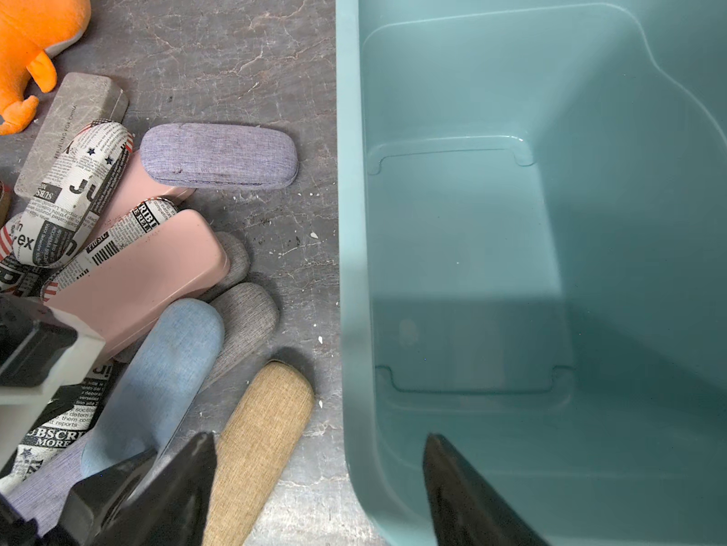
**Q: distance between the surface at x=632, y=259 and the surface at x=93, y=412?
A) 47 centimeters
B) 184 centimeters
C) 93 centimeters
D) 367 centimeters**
A

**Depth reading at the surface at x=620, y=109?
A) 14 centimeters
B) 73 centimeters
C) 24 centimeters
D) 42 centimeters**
C

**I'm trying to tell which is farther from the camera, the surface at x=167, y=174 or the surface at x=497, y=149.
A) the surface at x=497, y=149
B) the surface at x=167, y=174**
A

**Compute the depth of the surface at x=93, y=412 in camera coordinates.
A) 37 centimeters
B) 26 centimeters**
B

